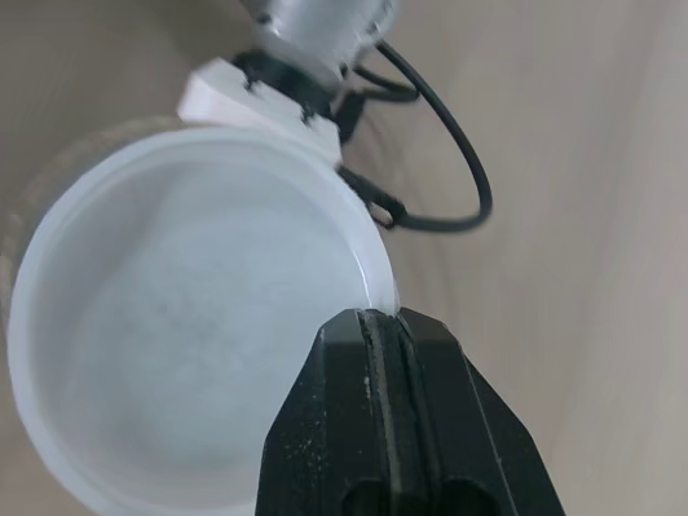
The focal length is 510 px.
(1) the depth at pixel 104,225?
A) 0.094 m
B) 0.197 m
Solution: A)
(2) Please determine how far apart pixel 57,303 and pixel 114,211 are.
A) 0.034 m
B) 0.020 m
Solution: B)
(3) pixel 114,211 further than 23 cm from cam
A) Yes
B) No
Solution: B)
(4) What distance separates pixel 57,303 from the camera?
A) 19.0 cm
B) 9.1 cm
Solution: B)
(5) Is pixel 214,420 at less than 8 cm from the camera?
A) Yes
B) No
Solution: B)
